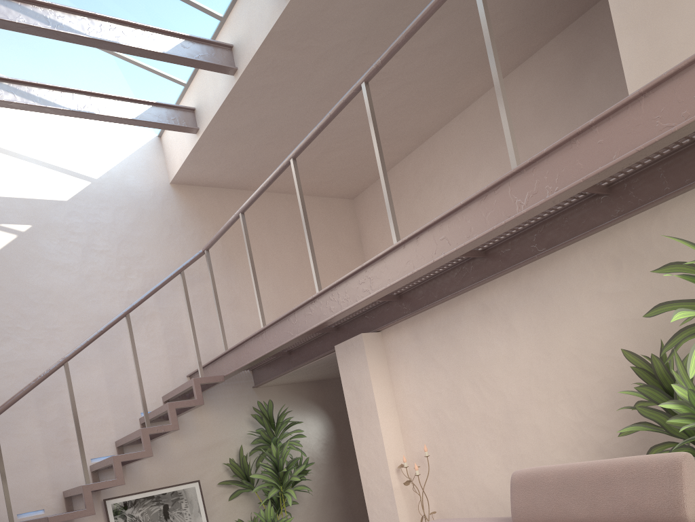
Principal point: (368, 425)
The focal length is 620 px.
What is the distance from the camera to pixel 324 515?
272 inches

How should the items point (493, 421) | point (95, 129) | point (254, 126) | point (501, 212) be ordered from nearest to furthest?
point (501, 212), point (493, 421), point (254, 126), point (95, 129)

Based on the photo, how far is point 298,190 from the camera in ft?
13.5

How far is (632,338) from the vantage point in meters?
3.12

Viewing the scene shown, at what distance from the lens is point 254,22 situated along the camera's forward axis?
4.60m

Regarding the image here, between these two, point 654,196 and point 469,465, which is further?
point 469,465

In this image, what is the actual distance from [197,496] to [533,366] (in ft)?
12.1

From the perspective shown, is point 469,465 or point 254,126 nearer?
point 469,465

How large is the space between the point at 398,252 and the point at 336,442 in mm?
3944

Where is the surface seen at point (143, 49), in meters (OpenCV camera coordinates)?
(-1.64, -2.74, 4.48)

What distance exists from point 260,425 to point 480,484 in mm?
3154

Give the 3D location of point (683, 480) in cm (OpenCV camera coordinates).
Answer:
(107, 18, 208)

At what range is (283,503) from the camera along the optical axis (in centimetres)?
622

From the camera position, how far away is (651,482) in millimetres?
2162

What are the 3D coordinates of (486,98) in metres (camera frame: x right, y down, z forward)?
(1.13, -3.12, 5.88)

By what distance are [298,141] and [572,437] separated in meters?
4.29

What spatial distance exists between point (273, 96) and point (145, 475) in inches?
141

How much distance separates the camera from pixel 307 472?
6109 millimetres

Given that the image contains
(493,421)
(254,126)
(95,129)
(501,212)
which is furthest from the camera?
(95,129)

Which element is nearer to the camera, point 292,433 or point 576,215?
point 576,215

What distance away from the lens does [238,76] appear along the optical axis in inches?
194

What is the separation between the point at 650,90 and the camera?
2.18 meters

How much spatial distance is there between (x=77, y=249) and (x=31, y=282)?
0.54 metres
